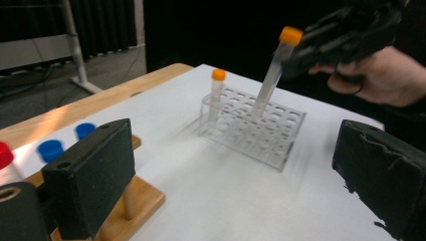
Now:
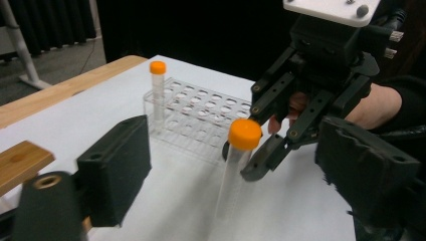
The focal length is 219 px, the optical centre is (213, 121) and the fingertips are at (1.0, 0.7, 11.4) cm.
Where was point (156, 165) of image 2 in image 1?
[208, 161]
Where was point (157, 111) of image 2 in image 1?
[211, 114]
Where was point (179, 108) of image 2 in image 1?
[233, 112]
